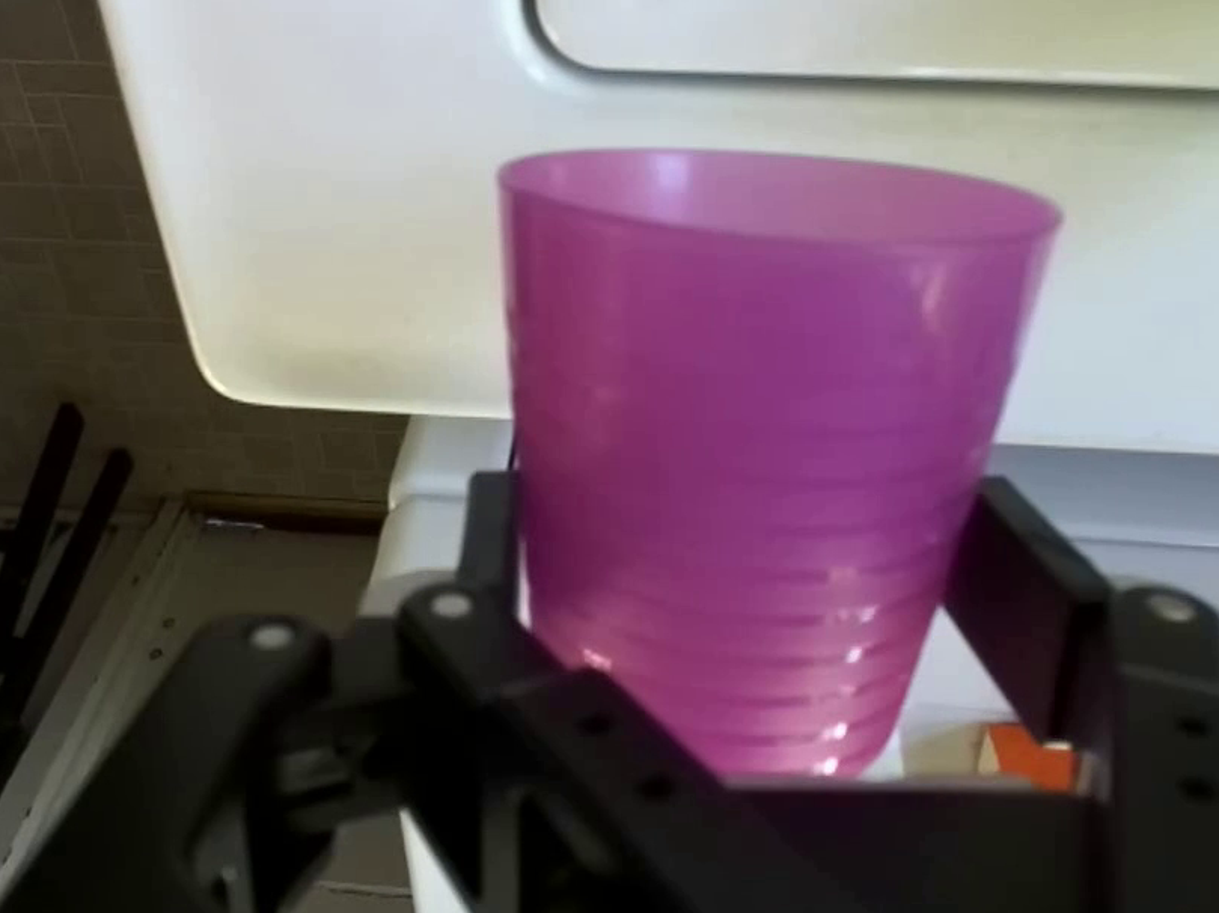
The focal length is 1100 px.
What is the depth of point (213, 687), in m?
0.106
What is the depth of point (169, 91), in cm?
22.8
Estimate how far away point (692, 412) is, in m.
0.129
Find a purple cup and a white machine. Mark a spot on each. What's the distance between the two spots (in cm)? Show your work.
Purple cup: pixel (769, 302), depth ≈ 12.1 cm
White machine: pixel (1170, 42), depth ≈ 20.2 cm
Gap across the image ≈ 10.7 cm
Depth gap = 20.2 - 12.1 = 8.1 cm
Distance = √(gap across the image² + depth gap²) = √(10.7² + 8.1²) = 13.4 cm
